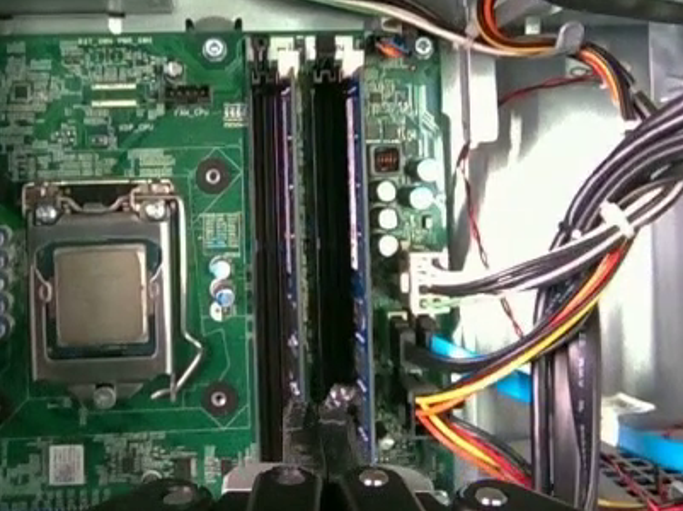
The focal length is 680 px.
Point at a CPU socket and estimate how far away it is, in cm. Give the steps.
Pixel: (106, 241)
Opposite edges: (103, 183), (103, 407)
Size in pixels = 407 − 183 = 224 px
True size ≈ 7.4 cm
Depth = focal length × true size ÷ size in pixels = 680 × 7.4 ÷ 224 = 22.5 cm
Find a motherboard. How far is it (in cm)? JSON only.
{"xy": [58, 268], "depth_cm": 22.1}
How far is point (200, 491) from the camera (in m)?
0.101
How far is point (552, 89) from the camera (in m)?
0.255
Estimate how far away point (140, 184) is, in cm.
22.7
